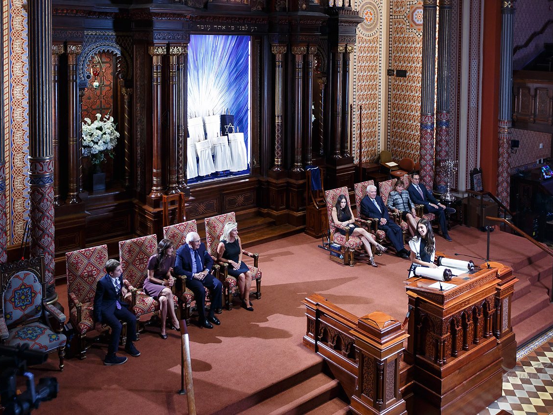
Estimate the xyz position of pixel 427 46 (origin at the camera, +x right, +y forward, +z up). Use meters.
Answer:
(2.77, 12.27, 2.94)

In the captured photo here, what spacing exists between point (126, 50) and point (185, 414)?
5.76m

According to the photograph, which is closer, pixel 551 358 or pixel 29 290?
pixel 29 290

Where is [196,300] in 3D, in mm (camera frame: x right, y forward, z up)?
(-947, 7918, -1096)

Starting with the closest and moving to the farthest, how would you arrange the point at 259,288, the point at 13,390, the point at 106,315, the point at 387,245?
the point at 13,390
the point at 106,315
the point at 259,288
the point at 387,245

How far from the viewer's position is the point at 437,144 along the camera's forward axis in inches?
501

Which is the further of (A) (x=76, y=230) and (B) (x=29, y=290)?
(A) (x=76, y=230)

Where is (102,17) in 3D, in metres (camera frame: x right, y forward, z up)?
(-2.45, 9.46, 2.68)

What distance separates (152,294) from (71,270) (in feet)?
3.06

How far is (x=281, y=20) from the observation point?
36.8 ft

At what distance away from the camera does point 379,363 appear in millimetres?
6625

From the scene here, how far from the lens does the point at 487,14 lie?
505 inches

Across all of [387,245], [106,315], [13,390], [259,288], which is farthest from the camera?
[387,245]

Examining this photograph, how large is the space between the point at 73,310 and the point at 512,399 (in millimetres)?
5235

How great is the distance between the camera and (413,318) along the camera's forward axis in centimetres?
755

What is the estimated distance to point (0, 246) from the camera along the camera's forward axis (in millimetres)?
6915

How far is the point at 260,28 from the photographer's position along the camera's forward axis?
11.2m

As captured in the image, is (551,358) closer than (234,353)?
No

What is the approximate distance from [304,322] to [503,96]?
7.47 metres

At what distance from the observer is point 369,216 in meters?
10.6

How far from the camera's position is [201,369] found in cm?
699

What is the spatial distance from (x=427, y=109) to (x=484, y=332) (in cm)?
550

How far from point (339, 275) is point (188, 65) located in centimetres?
402
